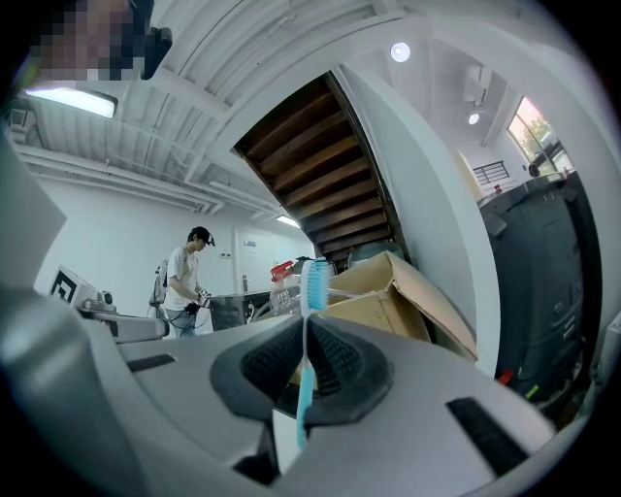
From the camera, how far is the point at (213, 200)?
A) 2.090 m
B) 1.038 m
A

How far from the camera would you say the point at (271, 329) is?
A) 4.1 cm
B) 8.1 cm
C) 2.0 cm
B

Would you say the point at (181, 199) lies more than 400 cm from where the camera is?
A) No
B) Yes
A

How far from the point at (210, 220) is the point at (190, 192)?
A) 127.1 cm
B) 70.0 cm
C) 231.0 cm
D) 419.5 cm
B

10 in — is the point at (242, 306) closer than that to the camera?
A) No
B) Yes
A

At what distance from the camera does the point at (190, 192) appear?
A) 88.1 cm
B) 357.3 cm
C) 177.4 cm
C

